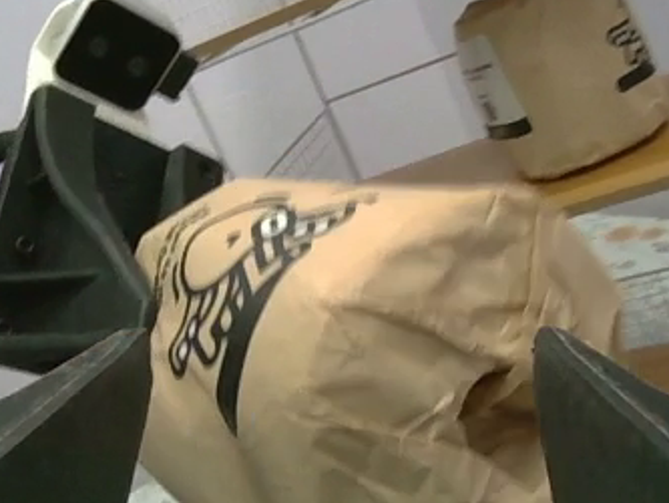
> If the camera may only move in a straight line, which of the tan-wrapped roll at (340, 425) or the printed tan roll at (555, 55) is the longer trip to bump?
the printed tan roll
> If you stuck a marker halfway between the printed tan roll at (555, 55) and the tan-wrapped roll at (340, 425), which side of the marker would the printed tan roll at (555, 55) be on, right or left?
right
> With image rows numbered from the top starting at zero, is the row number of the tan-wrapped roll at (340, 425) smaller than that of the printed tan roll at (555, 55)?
no
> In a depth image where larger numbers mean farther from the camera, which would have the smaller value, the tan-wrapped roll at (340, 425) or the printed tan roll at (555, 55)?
the tan-wrapped roll
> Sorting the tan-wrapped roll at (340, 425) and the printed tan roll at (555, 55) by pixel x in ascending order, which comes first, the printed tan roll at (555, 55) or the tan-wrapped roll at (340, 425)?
the tan-wrapped roll
